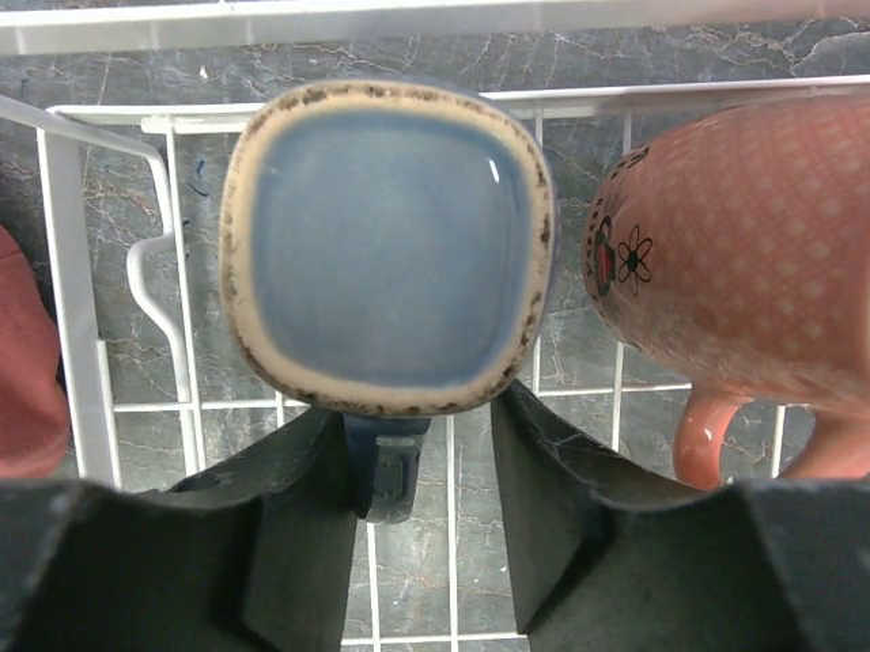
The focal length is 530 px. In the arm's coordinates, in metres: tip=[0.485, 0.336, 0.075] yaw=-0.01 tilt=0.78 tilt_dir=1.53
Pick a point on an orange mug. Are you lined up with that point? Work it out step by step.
Orange mug: pixel (726, 245)
Going straight down, the gripper lands at: (428, 387)
Error right in the picture ~ 0.051 m
Error up in the picture ~ 0.038 m
Picture right, in the arm's axes = (cos(yaw), sin(yaw)) = (cos(-0.01), sin(-0.01)) = (1.000, -0.010)
Picture up, in the arm's axes = (-sin(yaw), cos(yaw)) = (0.010, 1.000)
Move = error right * picture right + error up * picture up = 0.051 * (1.000, -0.010) + 0.038 * (0.010, 1.000) = (0.051, 0.037) m
Goal = tip + move = (0.485, 0.336) + (0.051, 0.037) = (0.536, 0.373) m
Distance to move = sqrt(0.051**2 + 0.037**2) = 0.063 m
Lined up (within 0.02 m)? 0.063 >= 0.02, so no
